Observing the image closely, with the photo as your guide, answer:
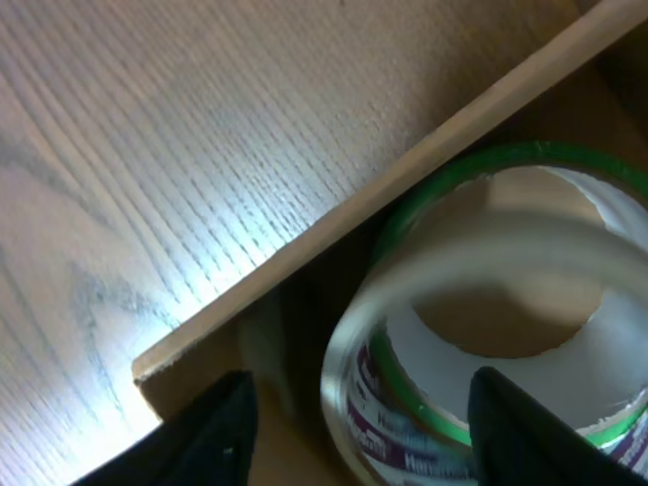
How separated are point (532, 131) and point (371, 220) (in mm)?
68

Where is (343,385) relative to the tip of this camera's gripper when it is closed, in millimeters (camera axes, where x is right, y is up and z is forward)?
(-3, 0, 10)

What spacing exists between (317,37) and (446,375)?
0.134 meters

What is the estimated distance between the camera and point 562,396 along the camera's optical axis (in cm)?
13.6

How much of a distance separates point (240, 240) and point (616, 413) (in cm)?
14.8

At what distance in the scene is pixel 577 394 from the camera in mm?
132

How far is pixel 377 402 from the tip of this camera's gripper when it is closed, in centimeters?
2.8

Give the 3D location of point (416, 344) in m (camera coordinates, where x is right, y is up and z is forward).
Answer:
(0.033, -0.036, 0.153)

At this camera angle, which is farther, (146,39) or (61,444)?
(61,444)

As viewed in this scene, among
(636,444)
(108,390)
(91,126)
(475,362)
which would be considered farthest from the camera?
(108,390)

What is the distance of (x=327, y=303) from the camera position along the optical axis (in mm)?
184

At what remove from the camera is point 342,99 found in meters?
0.169

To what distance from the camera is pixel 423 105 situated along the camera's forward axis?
0.161 meters

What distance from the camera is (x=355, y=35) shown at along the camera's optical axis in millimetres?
163

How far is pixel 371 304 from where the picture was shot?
0.091 metres

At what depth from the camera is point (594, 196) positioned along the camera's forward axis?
5.43 inches

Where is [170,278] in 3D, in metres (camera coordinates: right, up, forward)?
(-0.069, -0.016, 0.205)

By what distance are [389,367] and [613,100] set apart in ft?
0.393

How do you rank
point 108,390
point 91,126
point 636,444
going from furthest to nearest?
point 108,390 > point 91,126 > point 636,444

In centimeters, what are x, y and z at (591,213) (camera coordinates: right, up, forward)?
(9.7, 1.1, 15.1)

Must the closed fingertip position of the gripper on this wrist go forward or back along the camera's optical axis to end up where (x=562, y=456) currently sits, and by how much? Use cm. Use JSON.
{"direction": "back", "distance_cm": 3.6}

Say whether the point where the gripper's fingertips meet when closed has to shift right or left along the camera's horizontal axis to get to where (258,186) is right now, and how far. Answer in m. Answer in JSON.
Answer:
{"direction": "left", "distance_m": 0.035}

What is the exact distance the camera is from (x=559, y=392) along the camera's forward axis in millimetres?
138

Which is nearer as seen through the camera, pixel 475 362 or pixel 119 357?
pixel 475 362

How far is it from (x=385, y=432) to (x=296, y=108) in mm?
122

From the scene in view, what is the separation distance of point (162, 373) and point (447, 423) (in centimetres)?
8.2

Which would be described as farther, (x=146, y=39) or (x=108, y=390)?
(x=108, y=390)
